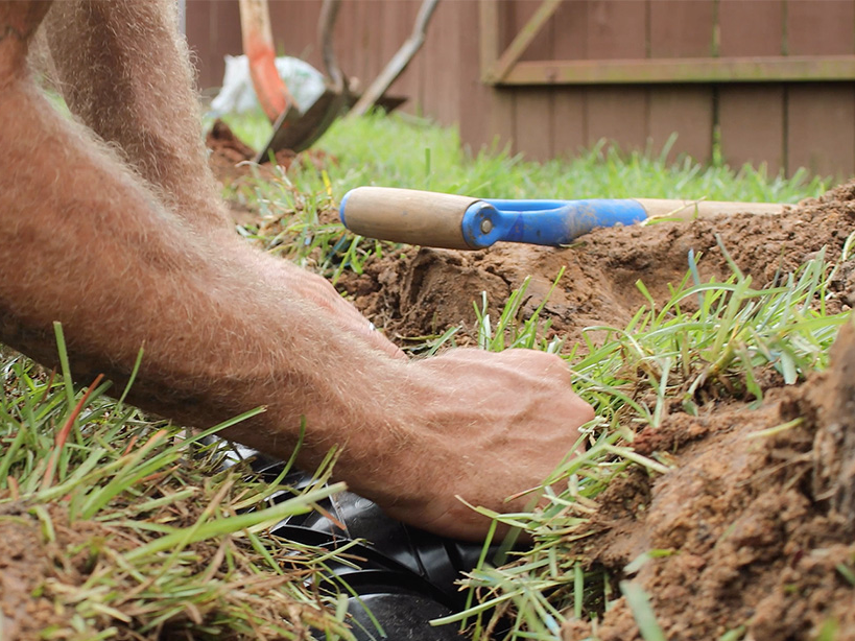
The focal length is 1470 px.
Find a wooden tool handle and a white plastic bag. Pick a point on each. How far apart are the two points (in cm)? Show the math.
Wooden tool handle: at (407, 216), depth ≈ 116.7 cm
White plastic bag: at (246, 94), depth ≈ 335.9 cm
Offset across the image ≈ 50.0 cm
Depth offset = 335.9 − 116.7 = 219.2 cm
Distance = √(offset across the image² + depth offset²) = √(50.0² + 219.2²) = 224.8 cm
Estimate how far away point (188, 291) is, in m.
0.86
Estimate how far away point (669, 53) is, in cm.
212.7
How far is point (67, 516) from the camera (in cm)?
79.9
